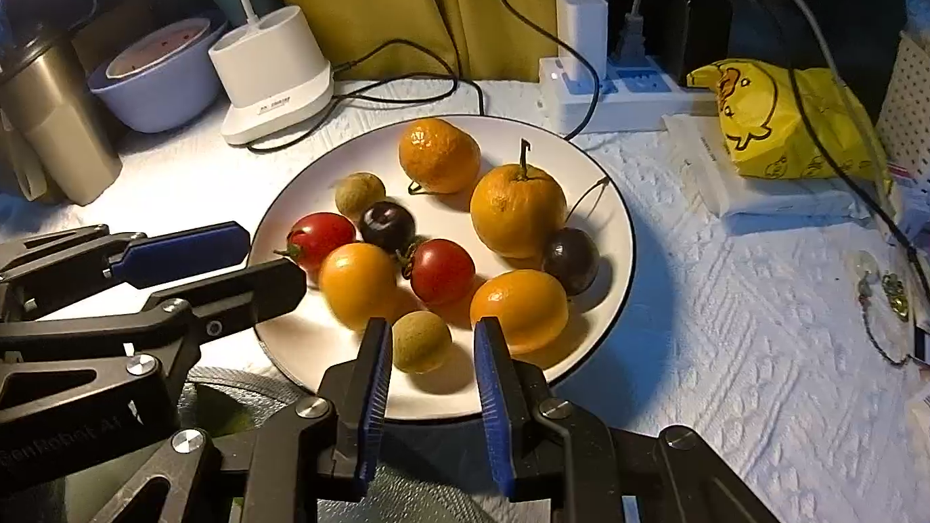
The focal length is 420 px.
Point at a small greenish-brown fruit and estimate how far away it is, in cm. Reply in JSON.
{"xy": [421, 340], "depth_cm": 14.5}
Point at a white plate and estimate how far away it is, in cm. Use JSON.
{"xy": [600, 210], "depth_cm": 18.7}
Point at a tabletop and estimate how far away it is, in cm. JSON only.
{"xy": [709, 319], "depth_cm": 15.7}
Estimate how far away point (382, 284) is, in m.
0.16
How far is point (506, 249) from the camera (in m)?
0.18
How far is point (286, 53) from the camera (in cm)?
31.3
